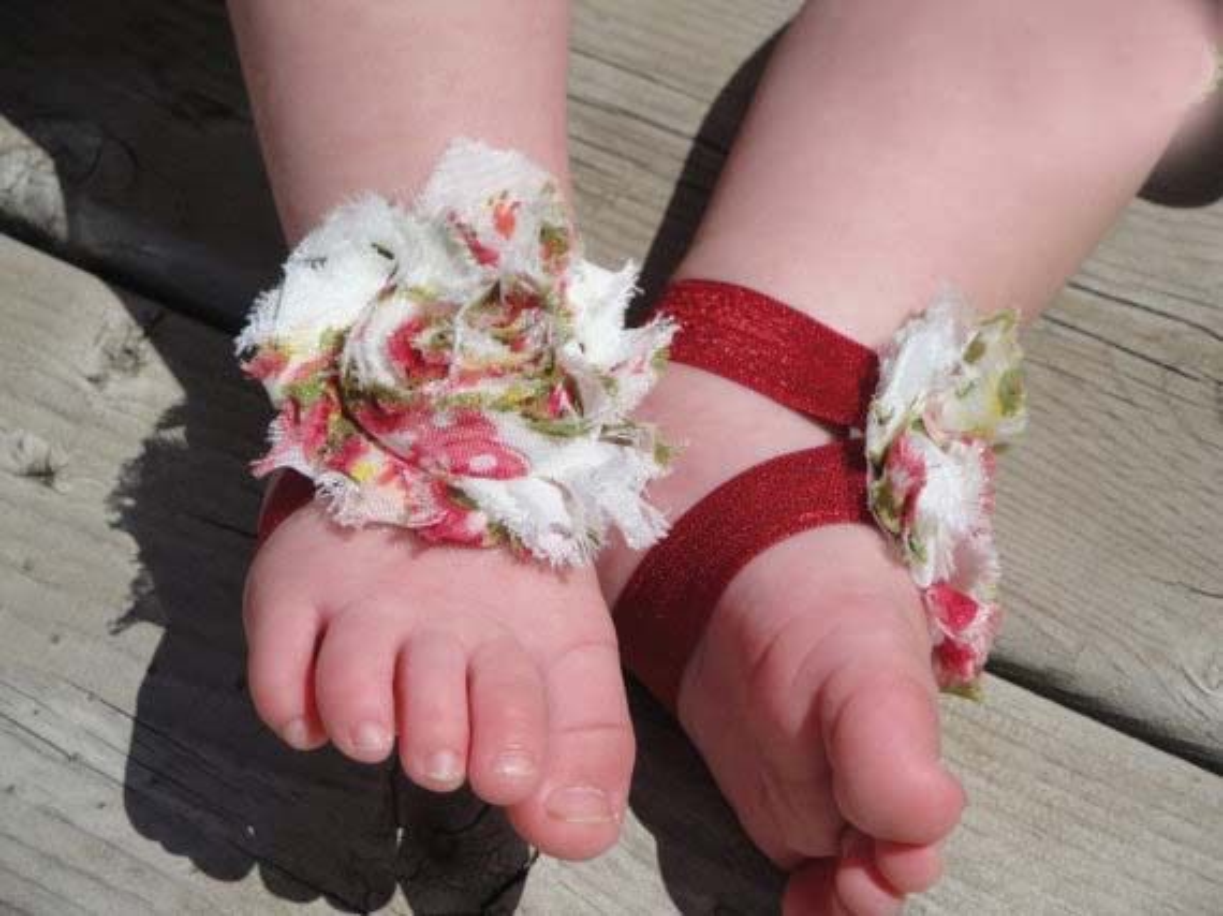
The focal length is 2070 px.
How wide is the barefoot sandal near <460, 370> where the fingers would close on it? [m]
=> 0.060 meters
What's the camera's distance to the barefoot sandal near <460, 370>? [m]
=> 0.271 meters
